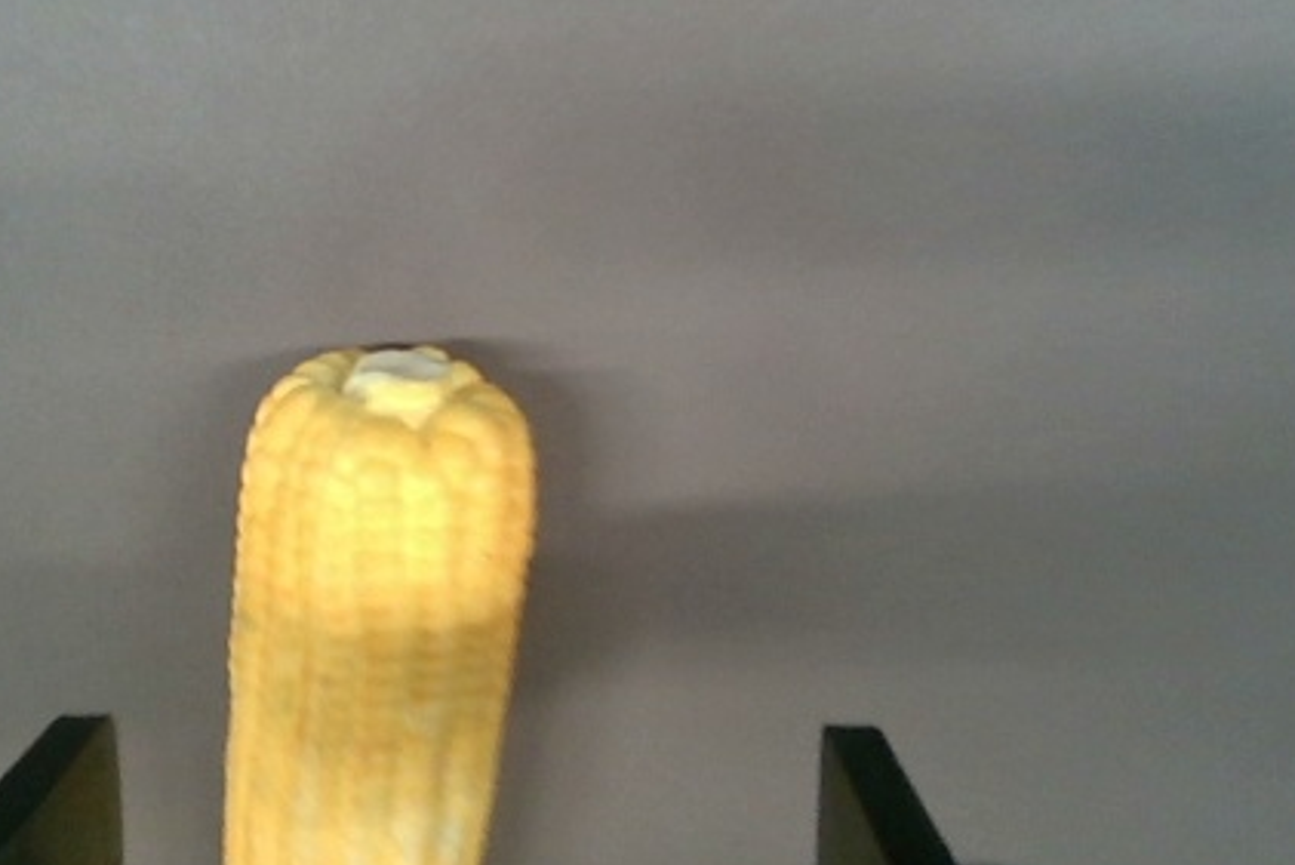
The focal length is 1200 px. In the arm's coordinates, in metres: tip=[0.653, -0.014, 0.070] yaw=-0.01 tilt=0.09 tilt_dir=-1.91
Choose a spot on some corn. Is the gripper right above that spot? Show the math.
Corn: pixel (373, 684)
Going straight down, the gripper lands at: (497, 636)
Offset right in the picture ≈ -0.020 m
Offset up in the picture ≈ -0.005 m
Picture right, in the arm's axes = (cos(yaw), sin(yaw)) = (cos(-0.01), sin(-0.01)) = (1.000, -0.010)
Picture up, in the arm's axes = (-sin(yaw), cos(yaw)) = (0.010, 1.000)
Move = offset right × picture right + offset up × picture up = -0.020 × (1.000, -0.010) + (-0.005) × (0.010, 1.000) = (-0.020, -0.005) m
Goal = tip + move = (0.653, -0.014) + (-0.020, -0.005) = (0.633, -0.019) m
Distance to move = √((-0.020)² + (-0.005)²) = 0.021 m
Lined up (within 0.02 m)? 0.021 ≥ 0.02, so no
